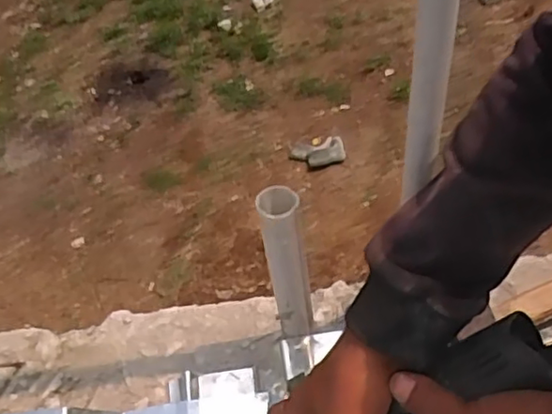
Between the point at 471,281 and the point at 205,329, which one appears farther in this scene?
the point at 205,329

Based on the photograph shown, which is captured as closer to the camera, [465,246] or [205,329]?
[465,246]

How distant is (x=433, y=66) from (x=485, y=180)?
7.4cm

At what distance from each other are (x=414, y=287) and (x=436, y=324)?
3.2 cm

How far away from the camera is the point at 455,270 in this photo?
14.53 inches

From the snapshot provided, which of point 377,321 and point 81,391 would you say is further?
point 81,391

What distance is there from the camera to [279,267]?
1.648 ft

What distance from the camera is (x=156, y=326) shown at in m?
0.659

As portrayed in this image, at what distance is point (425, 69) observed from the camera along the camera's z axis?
0.366m

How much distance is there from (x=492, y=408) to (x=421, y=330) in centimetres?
6.1

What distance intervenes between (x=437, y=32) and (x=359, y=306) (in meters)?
0.170

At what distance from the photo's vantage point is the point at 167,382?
0.621 meters

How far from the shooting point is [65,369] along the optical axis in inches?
25.15

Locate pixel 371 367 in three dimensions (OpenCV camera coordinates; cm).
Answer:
(5.9, 10.0, 37.7)

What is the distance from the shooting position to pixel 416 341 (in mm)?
376

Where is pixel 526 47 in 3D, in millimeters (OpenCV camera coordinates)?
(143, -90, 353)

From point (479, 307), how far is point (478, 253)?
1.59 inches

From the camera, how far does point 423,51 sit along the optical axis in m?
0.358

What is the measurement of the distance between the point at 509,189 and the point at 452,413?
137mm

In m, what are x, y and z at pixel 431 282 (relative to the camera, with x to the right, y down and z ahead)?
(0.093, 0.045, 0.363)

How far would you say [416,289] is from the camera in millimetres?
364
